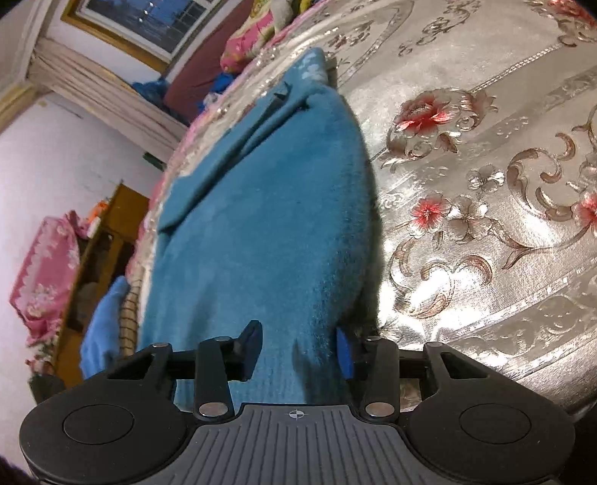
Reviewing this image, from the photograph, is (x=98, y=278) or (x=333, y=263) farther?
(x=98, y=278)

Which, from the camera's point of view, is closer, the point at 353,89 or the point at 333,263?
the point at 333,263

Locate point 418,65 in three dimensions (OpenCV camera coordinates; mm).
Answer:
(117, -175, 221)

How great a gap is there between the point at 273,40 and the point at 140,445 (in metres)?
1.288

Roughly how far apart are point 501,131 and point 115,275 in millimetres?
1668

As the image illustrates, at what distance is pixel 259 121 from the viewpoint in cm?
36.1

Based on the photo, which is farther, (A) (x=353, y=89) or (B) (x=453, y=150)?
(A) (x=353, y=89)

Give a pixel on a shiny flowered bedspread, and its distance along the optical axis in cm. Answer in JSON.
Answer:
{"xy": [487, 155], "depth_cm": 14.5}

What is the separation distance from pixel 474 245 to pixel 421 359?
8.3 cm

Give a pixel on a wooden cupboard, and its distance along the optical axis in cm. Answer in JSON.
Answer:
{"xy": [102, 261], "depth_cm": 131.6}

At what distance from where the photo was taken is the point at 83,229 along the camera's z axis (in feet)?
4.959

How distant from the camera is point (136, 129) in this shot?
7.038 ft

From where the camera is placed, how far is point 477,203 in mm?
139

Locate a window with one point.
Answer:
(144, 18)

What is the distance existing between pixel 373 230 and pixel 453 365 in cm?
12.5

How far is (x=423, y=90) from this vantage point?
206 millimetres

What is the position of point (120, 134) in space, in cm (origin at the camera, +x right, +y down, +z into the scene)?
(-175.9, -109.8, 228.1)

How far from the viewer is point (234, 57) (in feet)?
5.195

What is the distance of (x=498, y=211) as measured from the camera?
0.416 feet

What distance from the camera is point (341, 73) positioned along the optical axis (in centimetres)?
33.9
